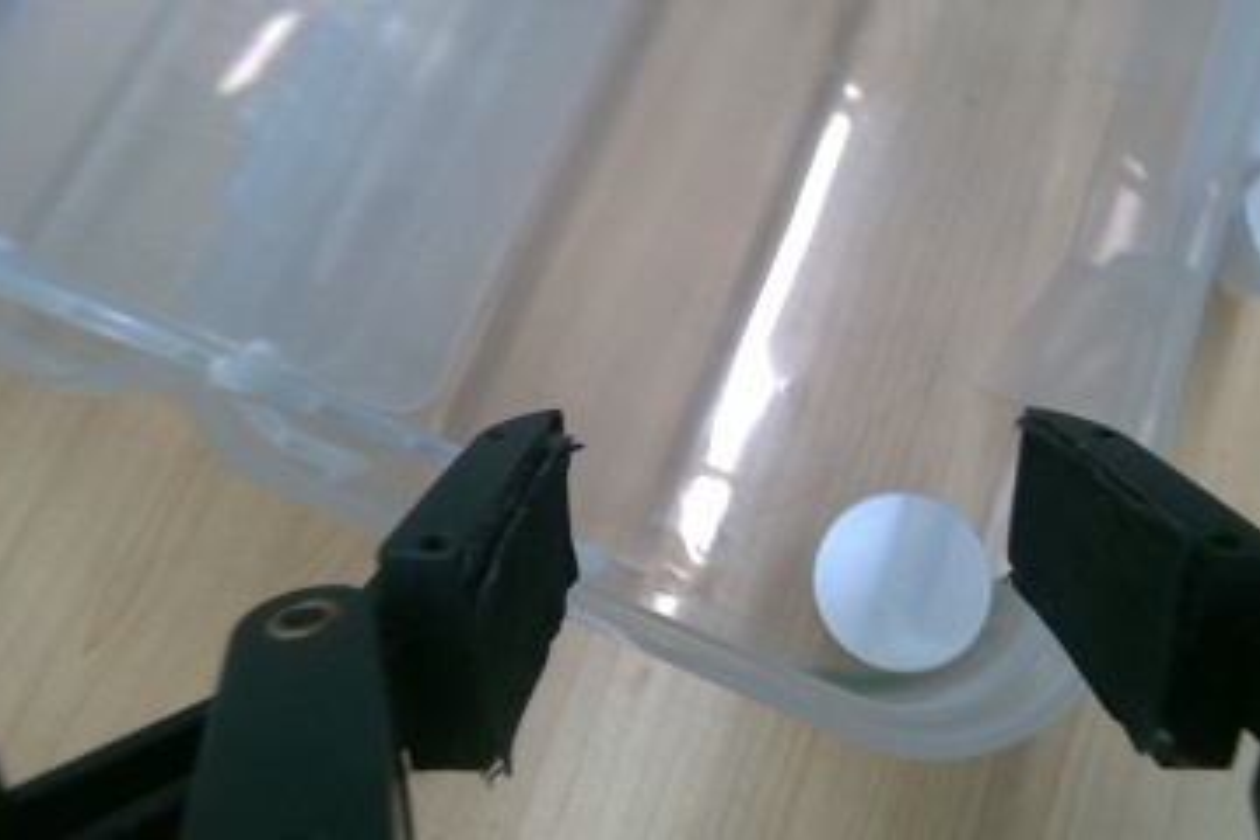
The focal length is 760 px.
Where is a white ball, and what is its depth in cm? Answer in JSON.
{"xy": [901, 582], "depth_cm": 22.0}
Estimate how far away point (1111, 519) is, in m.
0.081
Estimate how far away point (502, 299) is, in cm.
26.1
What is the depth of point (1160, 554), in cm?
7.2
